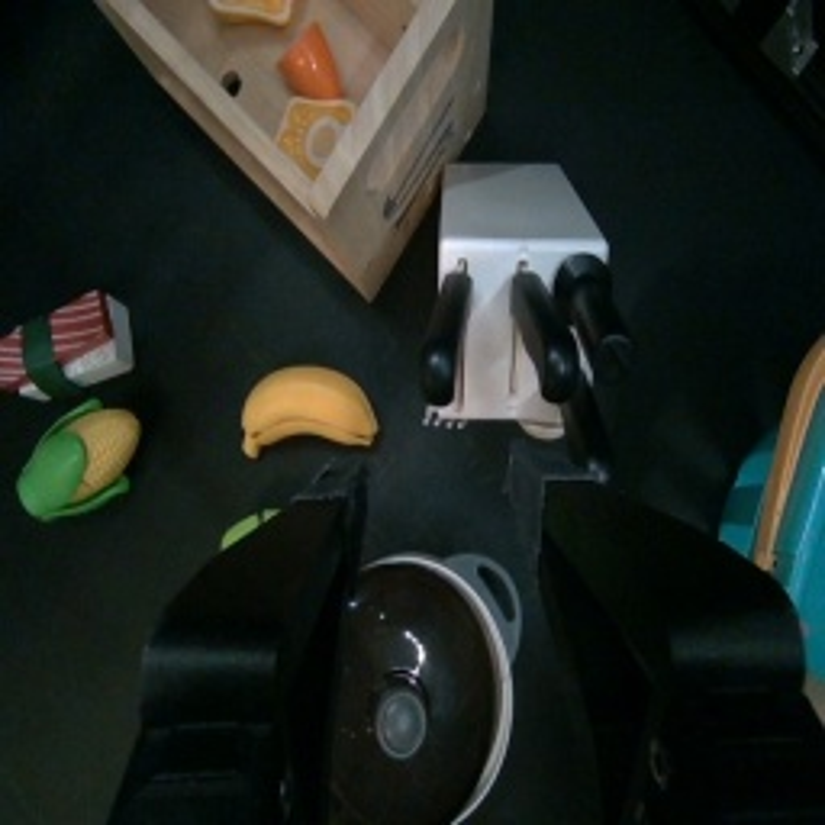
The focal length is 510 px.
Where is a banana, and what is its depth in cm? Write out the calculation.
Location: (307, 410)
Edges: (242, 416), (370, 401)
Size in the image = sqrt((370 - 242)^2 + (416 - 401)^2) = 129 px
Physical size ≈ 8.3 cm
Distance = focal length * physical size / size in the image = 510 * 8.3 / 129 = 32.8 cm
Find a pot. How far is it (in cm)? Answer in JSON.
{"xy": [420, 694], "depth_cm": 25.2}
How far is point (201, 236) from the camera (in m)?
0.358
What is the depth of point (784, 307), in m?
0.317
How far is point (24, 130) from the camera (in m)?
0.379
